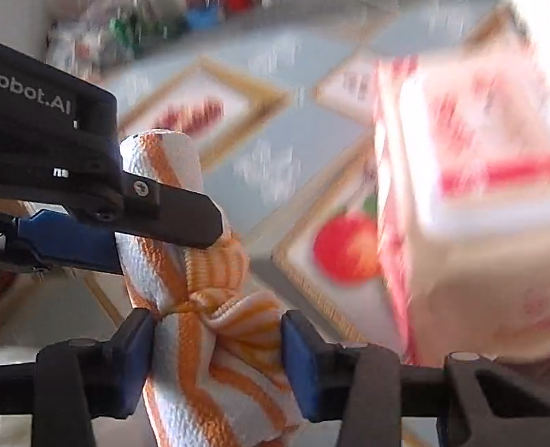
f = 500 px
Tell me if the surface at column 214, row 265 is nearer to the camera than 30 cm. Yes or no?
yes
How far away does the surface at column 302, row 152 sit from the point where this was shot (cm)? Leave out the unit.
35.1
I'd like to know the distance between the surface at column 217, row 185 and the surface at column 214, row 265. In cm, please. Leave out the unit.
20.5
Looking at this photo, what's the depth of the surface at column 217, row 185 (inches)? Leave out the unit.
13.8
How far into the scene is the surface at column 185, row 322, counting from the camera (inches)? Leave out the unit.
5.0
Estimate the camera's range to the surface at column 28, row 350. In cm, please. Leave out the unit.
29.3
